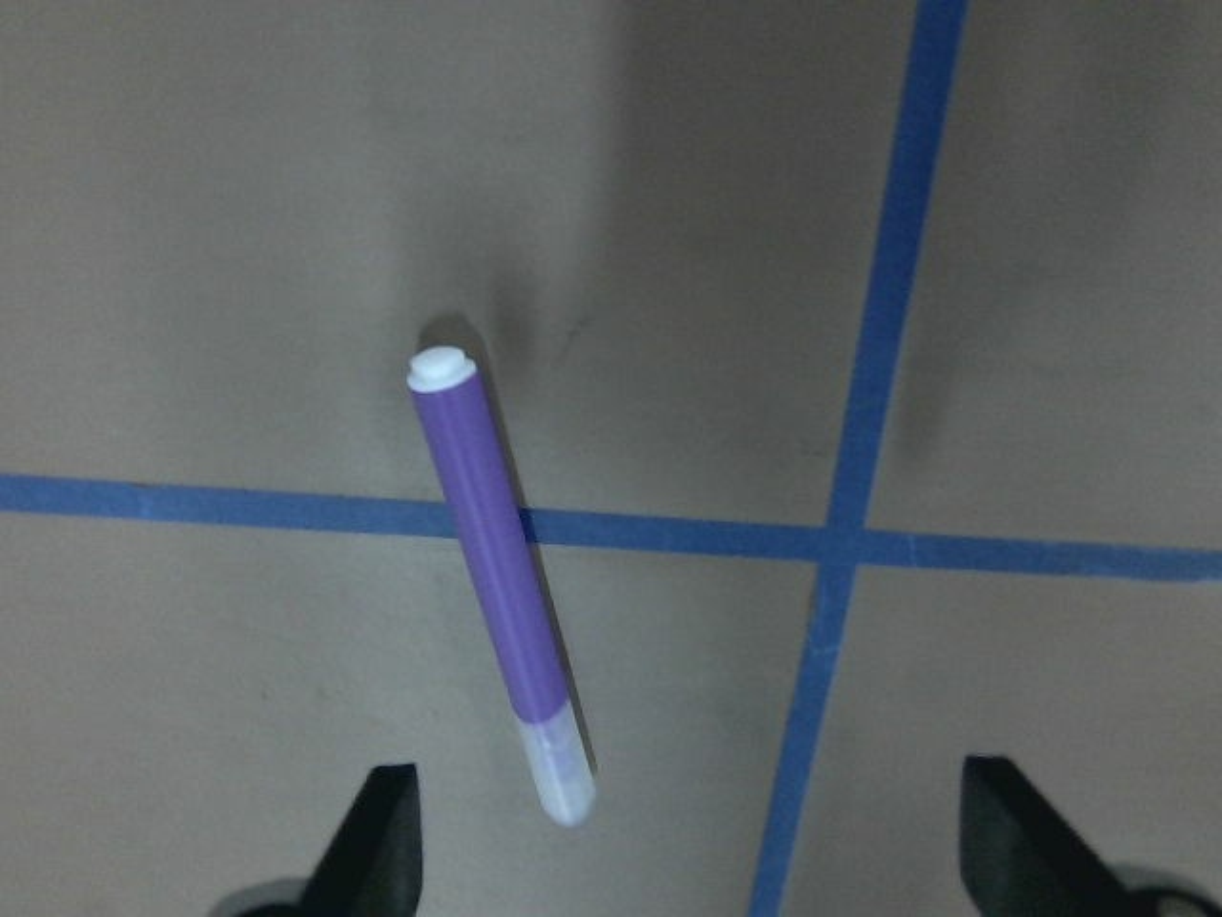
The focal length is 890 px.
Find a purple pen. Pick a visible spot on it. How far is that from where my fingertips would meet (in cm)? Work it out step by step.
Where the fingertips would meet: pixel (684, 779), depth ≈ 16.0 cm
Purple pen: pixel (443, 381), depth ≈ 19.2 cm
Forward = object depth - fingertip depth = 19.2 - 16.0 = 3.2 cm
Right of the fingertips ≈ -5.0 cm
Down from the fingertips ≈ -7.5 cm
Total distance = sqrt(forward^2 + right^2 + down^2) = sqrt(3.2^2 + (-5.0)^2 + (-7.5)^2) = 9.6 cm
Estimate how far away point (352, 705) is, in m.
0.24
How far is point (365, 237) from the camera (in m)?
0.19
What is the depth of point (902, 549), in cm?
22.8
